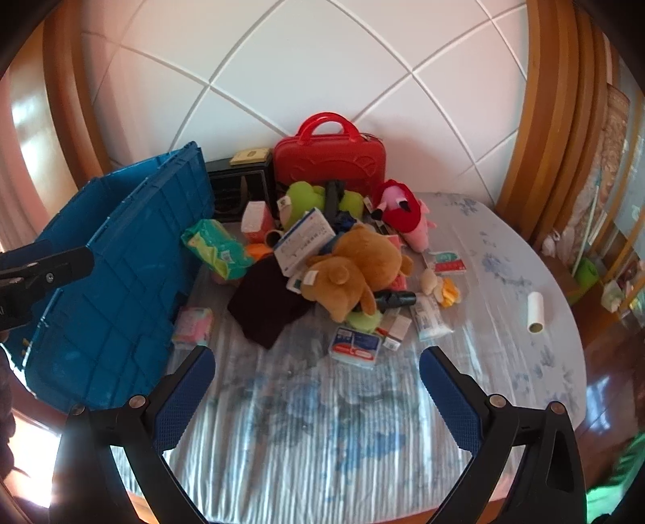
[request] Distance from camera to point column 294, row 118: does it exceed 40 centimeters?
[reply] yep
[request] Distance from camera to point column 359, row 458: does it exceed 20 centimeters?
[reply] yep
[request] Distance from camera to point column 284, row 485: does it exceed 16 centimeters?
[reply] yep
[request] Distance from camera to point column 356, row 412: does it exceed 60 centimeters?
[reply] nope
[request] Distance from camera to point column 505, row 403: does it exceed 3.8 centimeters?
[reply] yep
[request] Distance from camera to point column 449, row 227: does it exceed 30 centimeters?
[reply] yep
